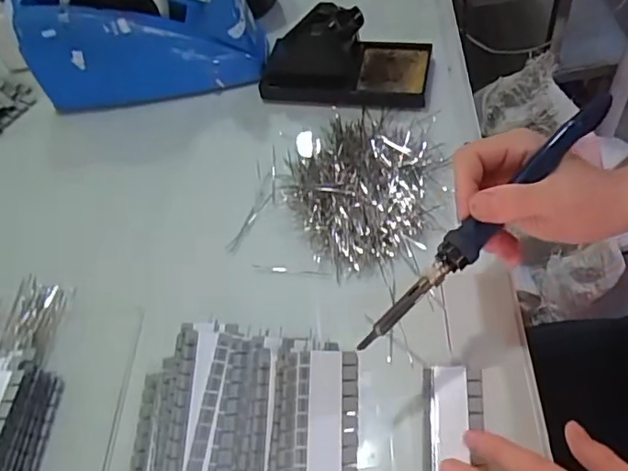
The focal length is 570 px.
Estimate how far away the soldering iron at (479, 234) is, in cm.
34.5
